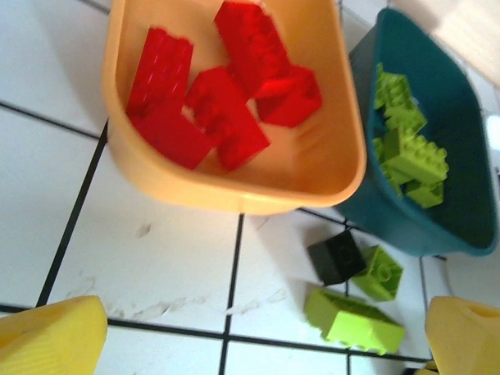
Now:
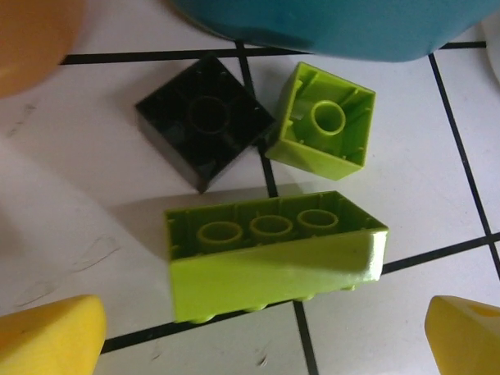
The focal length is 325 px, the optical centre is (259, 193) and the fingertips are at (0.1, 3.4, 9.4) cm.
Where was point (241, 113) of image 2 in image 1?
[355, 258]
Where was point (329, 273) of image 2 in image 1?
[378, 340]
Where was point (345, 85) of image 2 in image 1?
[393, 260]
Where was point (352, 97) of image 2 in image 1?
[394, 266]
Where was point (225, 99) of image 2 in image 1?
[350, 249]
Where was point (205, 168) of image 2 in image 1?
[341, 277]
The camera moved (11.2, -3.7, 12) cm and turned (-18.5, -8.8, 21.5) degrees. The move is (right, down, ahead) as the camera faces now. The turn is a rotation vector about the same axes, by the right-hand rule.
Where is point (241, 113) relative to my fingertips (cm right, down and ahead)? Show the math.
In image 1: (355, 258)
Lens distortion: small
Without the rotation = (355, 258) rotated by (18.5, 8.8, -21.5) degrees = (411, 103)
Disparity in x = 411 − 241 = 170 px
Pixels from centre = 411 − 259 = 152 px
Depth = (focal length × move right − pixels from centre × move ahead) ÷ disparity = (325 × 11.2 − 152 × 12) ÷ 170 = (3640 − 1824) ÷ 170 = 1816 ÷ 170 = 10.7 cm
Right of the camera = (x − centre x) × depth ÷ focal length = (241 − 259) × 10.7 ÷ 325 = -0.6 cm
Down from the camera = (y − centre y) × depth ÷ focal length = (113 − 193) × 10.7 ÷ 325 = -2.6 cm
Offset = (right, down, depth) − fingertips = (-0.6, -2.6, 10.7) − (0.1, 3.4, 9.4) = (-0.7, -6.0, 1.3) cm
Would the fingertips close on that exact spot? no
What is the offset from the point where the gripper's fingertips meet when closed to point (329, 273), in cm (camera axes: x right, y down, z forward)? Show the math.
In image 1: (378, 340)
Lens distortion: small
Without the rotation = (378, 340) rotated by (18.5, 8.8, -21.5) degrees = (455, 173)
Disparity in x = 455 − 329 = 126 px
Pixels from centre = 455 − 259 = 196 px
Depth = (focal length × move right − pixels from centre × move ahead) ÷ disparity = (325 × 11.2 − 196 × 12) ÷ 126 = (3640 − 2352) ÷ 126 = 1288 ÷ 126 = 10.2 cm
Right of the camera = (x − centre x) × depth ÷ focal length = (329 − 259) × 10.2 ÷ 325 = 2.2 cm
Down from the camera = (y − centre y) × depth ÷ focal length = (273 − 193) × 10.2 ÷ 325 = 2.5 cm
Offset = (right, down, depth) − fingertips = (2.2, 2.5, 10.2) − (0.1, 3.4, 9.4) = (2.1, -0.9, 0.8) cm
Would the fingertips close on that exact spot? maybe
